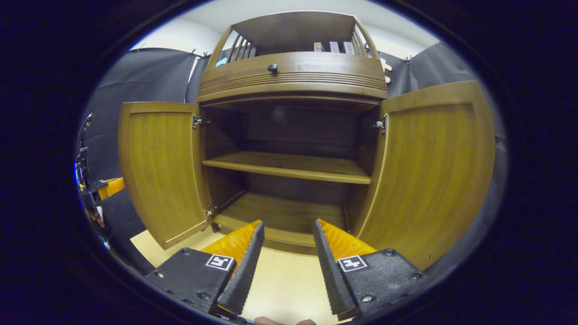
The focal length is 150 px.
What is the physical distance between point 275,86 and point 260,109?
31.5 centimetres

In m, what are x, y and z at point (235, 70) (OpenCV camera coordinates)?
(-0.151, -0.302, 0.299)

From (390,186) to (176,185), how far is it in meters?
0.539

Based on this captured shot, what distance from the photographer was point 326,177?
0.345 metres

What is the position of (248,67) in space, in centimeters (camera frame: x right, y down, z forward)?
(-11.1, -30.0, 29.2)

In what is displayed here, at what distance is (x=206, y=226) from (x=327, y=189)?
22.44 inches

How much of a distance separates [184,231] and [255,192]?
17.82 inches

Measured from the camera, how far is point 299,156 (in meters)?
0.555

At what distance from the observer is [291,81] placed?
27.8 centimetres

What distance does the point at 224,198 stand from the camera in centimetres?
56.0

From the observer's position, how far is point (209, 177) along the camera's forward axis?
1.491 ft

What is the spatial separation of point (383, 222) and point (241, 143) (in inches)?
24.08

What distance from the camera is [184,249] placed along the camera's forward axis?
0.063 m

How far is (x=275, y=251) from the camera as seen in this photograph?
490 millimetres

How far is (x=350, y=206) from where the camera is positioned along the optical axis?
1.689 feet

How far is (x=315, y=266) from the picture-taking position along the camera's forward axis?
1.351ft

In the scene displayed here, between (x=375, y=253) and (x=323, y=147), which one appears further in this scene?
(x=323, y=147)

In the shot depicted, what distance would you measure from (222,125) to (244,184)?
1.236 feet

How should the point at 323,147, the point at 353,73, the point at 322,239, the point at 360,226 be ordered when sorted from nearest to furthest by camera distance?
the point at 322,239 < the point at 353,73 < the point at 360,226 < the point at 323,147

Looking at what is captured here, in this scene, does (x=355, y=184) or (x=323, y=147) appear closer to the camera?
(x=355, y=184)

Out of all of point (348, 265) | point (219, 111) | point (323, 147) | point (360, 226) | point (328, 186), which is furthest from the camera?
point (328, 186)

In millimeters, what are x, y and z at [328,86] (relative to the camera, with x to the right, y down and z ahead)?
(83, -195, 263)

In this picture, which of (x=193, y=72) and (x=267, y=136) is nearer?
(x=267, y=136)
